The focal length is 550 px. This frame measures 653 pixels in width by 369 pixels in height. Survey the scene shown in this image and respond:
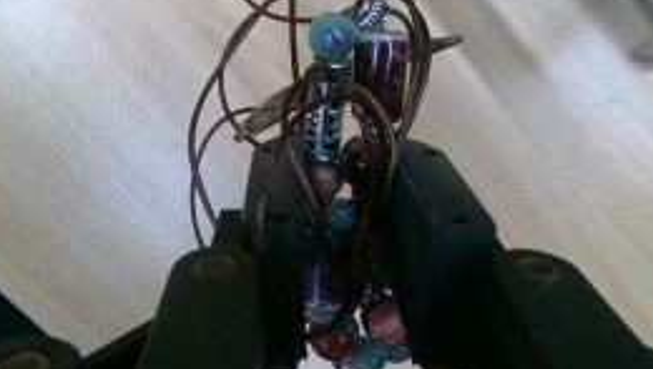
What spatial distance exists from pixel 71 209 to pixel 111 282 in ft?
0.098

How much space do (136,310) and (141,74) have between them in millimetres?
85

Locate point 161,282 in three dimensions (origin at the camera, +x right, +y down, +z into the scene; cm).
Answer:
(-6.0, 3.5, 19.6)

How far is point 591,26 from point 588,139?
39 mm

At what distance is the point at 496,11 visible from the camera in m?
0.182

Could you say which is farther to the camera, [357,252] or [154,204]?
[154,204]

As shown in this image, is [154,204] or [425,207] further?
[154,204]

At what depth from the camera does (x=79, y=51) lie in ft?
0.574

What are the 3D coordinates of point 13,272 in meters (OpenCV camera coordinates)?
(-0.112, 0.032, 0.191)

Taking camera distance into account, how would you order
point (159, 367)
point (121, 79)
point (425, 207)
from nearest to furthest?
point (159, 367) → point (425, 207) → point (121, 79)

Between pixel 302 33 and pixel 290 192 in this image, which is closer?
pixel 290 192

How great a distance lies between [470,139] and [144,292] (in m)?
0.128

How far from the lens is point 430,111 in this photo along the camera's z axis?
7.40 inches

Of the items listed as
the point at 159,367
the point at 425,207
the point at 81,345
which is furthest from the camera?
the point at 81,345

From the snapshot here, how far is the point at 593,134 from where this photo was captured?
195 mm

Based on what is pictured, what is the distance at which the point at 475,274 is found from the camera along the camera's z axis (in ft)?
0.258

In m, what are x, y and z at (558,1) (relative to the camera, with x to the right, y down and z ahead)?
(0.077, -0.061, 0.183)

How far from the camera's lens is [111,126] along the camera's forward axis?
181 mm

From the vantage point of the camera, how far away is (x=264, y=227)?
0.267ft

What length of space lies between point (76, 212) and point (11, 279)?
0.118 feet

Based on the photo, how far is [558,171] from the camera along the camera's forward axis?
0.648 ft

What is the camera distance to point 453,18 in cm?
18.2

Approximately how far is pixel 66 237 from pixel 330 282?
0.433ft
